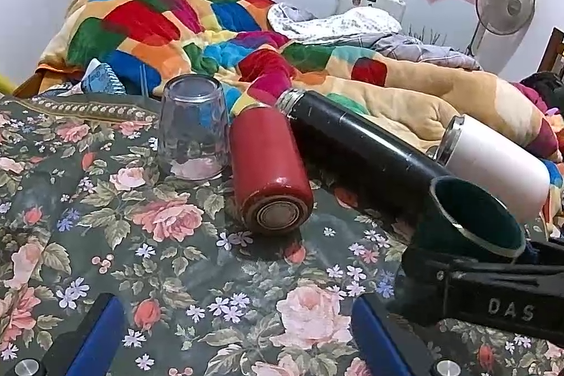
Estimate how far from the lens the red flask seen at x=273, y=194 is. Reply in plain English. That's 24.9cm.
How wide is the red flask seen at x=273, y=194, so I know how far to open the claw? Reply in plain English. 5.9cm, roughly.
